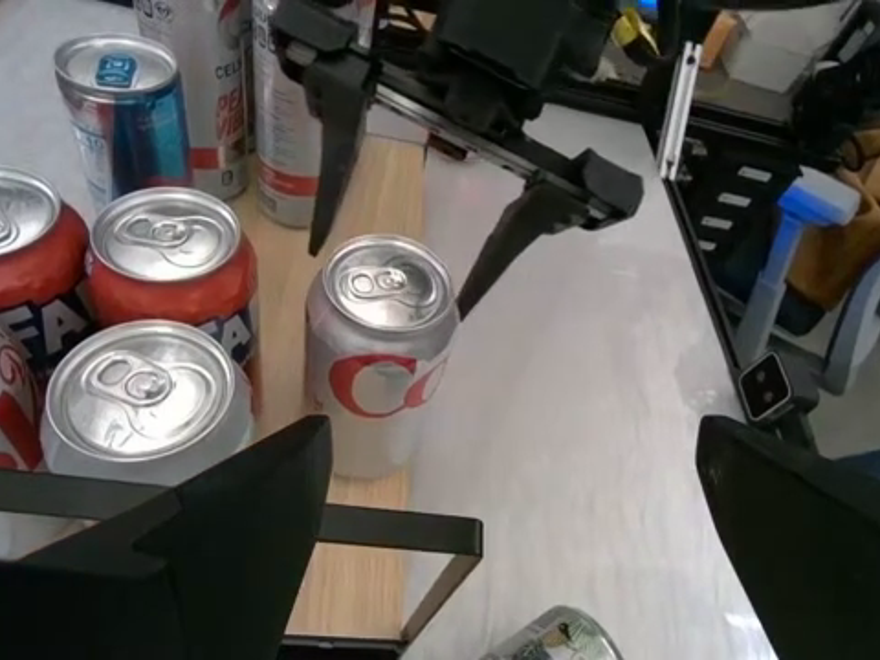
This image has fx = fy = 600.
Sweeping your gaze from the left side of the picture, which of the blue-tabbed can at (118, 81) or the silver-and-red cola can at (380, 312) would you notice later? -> the silver-and-red cola can
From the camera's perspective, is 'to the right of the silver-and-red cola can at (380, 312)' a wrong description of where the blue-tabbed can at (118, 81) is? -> yes
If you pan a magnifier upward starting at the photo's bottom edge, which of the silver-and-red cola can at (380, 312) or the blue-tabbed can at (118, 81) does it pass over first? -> the silver-and-red cola can
